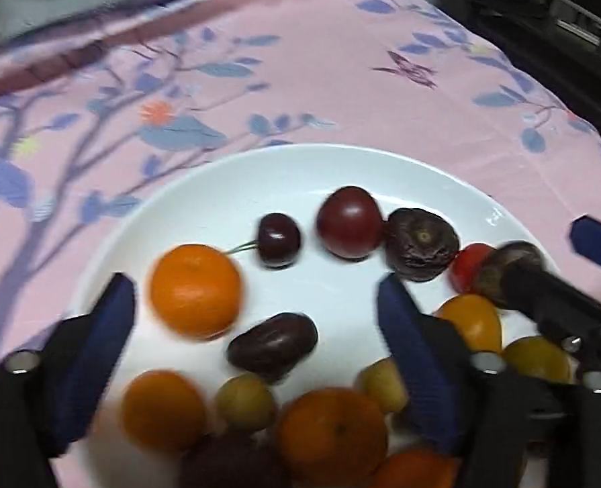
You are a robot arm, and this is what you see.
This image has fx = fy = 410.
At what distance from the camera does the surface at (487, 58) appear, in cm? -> 42.0 cm
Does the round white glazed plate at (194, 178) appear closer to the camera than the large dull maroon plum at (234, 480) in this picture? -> nope
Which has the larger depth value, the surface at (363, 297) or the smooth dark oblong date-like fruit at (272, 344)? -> the surface at (363, 297)
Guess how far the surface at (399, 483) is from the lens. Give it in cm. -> 12.6 cm
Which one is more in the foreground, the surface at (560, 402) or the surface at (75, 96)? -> the surface at (560, 402)
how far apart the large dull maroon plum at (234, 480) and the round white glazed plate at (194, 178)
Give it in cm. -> 16.1 cm
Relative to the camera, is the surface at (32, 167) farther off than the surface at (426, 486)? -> yep
